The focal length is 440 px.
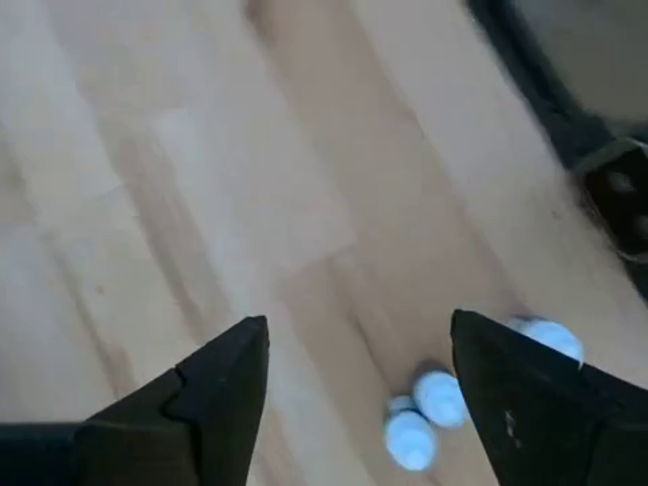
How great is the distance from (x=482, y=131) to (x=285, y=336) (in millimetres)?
128

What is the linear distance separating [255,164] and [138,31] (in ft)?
0.317

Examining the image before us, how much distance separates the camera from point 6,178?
0.738 ft

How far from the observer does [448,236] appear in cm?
19.4

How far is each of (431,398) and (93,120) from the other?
20.7 cm

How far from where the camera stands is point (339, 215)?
7.93 inches

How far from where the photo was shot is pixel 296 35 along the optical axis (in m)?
0.213

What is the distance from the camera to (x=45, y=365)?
212mm

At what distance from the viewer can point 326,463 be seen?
19.1 centimetres

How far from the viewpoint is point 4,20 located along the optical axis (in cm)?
23.5

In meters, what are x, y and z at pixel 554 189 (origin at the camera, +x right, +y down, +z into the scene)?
(0.100, -0.023, 0.191)

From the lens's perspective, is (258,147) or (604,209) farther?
(258,147)

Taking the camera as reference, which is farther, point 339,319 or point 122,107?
point 122,107

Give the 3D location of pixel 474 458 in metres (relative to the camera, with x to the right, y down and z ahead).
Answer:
(0.064, 0.091, 0.184)

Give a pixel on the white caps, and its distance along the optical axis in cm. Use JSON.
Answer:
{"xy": [440, 398], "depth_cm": 15.0}

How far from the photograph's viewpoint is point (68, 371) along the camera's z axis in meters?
0.210

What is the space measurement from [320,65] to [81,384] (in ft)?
0.631
